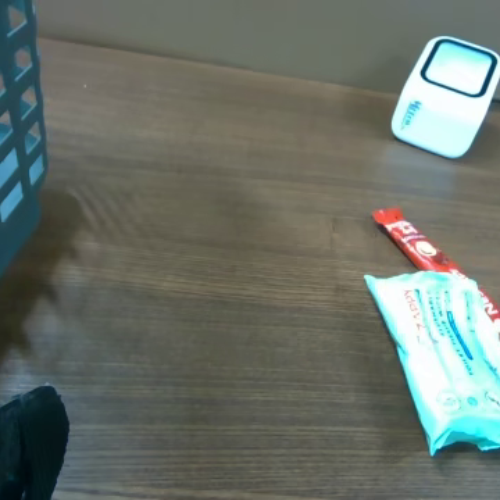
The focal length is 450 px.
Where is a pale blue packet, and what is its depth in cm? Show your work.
Pixel: (468, 388)
Edge pixels: (423, 270), (489, 447)
Apparent size = sqrt((489 - 423)^2 + (447 - 270)^2) = 189 px
Real size: about 11.6 cm
Distance = focal length * real size / apparent size = 450 * 11.6 / 189 = 27.6 cm
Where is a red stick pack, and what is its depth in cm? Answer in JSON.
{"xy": [418, 249], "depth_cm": 35.6}
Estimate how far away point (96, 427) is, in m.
0.227
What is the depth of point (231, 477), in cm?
22.1
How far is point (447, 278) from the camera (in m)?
0.311
